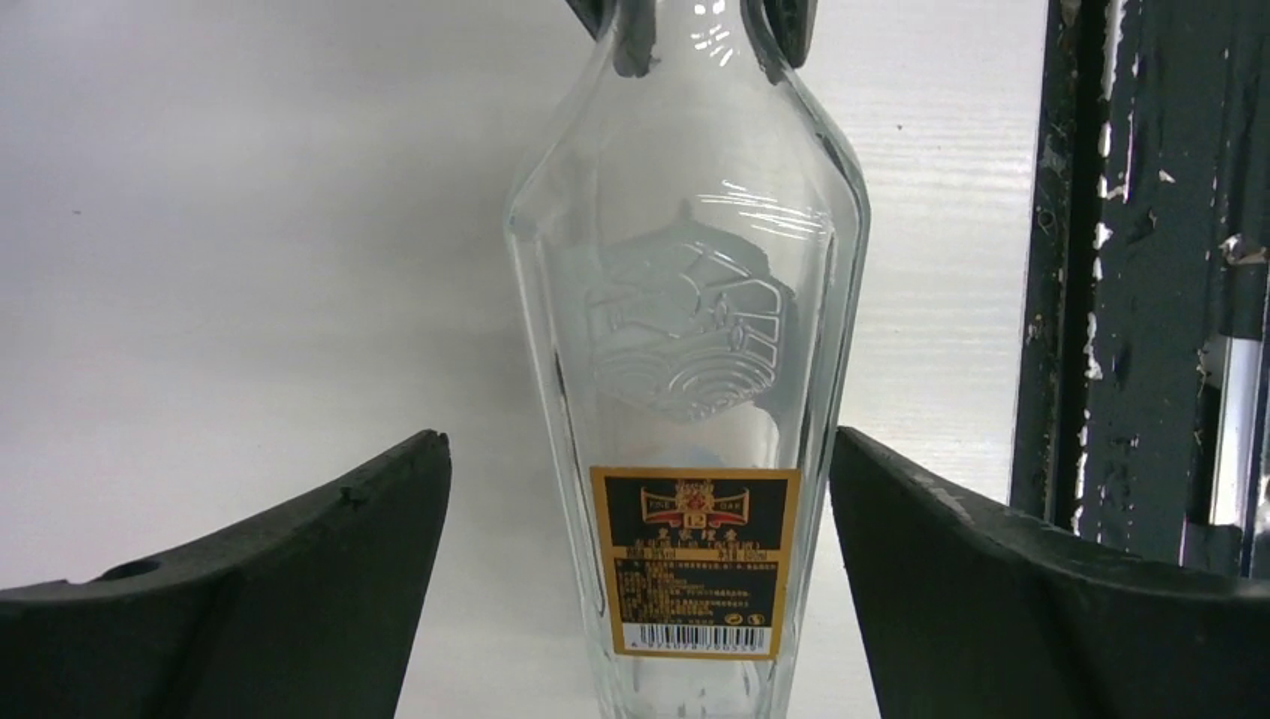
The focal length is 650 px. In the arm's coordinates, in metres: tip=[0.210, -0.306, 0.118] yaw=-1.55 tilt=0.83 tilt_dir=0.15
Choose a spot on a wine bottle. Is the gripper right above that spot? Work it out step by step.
Wine bottle: pixel (689, 343)
Going straight down, the gripper lands at: (637, 442)
Gap right in the image ≈ 0.013 m
Gap up in the image ≈ 0.024 m
Image right, in the arm's axes = (cos(yaw), sin(yaw)) = (cos(-1.55), sin(-1.55)) = (0.021, -1.000)
Image up, in the arm's axes = (-sin(yaw), cos(yaw)) = (1.000, 0.021)
Move = gap right * image right + gap up * image up = 0.013 * (0.021, -1.000) + 0.024 * (1.000, 0.021) = (0.024, -0.012) m
New position = tip + move = (0.210, -0.306) + (0.024, -0.012) = (0.234, -0.318) m
Length of the move = sqrt(0.024^2 + (-0.012)^2) = 0.027 m
Lined up (within 0.02 m)? 0.027 >= 0.02, so no
